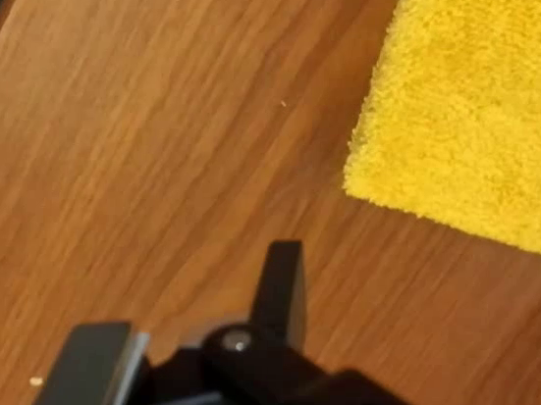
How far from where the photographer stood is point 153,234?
309 millimetres

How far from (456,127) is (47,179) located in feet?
0.540

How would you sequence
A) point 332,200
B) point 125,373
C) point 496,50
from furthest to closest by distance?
point 332,200 > point 496,50 > point 125,373

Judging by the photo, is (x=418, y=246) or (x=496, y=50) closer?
(x=496, y=50)

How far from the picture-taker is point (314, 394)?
94 mm

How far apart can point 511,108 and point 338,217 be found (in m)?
0.084

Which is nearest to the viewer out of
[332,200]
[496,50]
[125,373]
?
[125,373]

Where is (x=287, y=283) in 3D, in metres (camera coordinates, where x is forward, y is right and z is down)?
(0.135, 0.003, 0.015)

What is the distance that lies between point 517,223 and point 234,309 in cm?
12.7

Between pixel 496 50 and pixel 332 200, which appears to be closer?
pixel 496 50

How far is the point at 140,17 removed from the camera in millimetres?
276

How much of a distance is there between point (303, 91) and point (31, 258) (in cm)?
13.5

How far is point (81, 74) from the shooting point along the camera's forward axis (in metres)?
0.288

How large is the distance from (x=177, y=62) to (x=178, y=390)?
18.7cm

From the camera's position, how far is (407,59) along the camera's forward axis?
260 mm

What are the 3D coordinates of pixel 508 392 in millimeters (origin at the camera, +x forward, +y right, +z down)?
(332, 113, 91)

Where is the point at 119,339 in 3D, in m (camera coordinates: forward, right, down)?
(0.116, -0.023, 0.021)

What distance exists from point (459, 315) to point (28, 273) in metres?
0.186

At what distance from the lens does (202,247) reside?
1.016ft

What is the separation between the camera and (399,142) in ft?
0.900

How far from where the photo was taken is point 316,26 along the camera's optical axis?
271mm

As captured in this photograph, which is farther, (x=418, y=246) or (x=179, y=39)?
(x=418, y=246)

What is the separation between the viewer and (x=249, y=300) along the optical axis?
0.317 m
